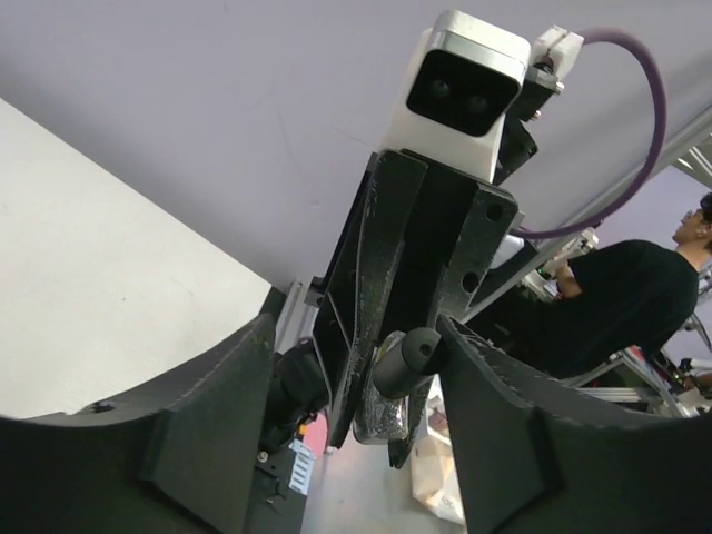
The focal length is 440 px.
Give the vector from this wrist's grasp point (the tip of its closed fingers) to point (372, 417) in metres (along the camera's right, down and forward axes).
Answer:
(0.007, 0.035, 0.009)

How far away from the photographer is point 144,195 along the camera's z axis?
817 millimetres

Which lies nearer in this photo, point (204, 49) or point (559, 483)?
point (559, 483)

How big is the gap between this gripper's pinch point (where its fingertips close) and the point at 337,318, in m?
0.058

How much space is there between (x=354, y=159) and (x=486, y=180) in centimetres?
55.7

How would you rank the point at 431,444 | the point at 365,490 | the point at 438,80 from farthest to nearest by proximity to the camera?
the point at 431,444 → the point at 365,490 → the point at 438,80

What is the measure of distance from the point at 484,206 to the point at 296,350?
421mm

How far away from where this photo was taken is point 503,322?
6.971ft

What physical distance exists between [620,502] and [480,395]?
4.5cm

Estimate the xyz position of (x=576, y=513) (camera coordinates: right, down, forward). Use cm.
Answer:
(3.0, 3.3, 5.9)

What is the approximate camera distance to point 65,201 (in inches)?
25.59

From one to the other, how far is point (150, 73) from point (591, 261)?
1735 millimetres

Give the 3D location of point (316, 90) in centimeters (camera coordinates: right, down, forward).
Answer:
(-6.7, -29.2, 69.5)

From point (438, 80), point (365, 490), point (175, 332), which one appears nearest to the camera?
point (438, 80)

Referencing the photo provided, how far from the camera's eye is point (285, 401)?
0.584 metres

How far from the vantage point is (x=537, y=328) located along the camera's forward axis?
1.963 meters

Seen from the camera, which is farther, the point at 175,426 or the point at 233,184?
the point at 233,184

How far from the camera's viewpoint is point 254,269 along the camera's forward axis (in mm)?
885

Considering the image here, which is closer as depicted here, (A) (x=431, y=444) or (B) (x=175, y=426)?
(B) (x=175, y=426)

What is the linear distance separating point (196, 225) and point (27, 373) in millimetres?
426

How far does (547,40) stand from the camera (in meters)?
0.193

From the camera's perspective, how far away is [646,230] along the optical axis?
2.396m

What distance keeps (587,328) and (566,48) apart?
185.6 centimetres

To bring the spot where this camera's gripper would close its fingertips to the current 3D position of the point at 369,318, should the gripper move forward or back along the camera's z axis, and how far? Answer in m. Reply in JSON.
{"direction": "forward", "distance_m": 0.033}

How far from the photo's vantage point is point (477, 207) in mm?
196

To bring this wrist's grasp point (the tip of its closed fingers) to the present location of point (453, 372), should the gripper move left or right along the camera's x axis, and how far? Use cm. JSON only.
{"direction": "right", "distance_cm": 2.8}

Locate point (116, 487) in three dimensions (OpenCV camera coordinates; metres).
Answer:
(-0.032, 0.028, 0.057)
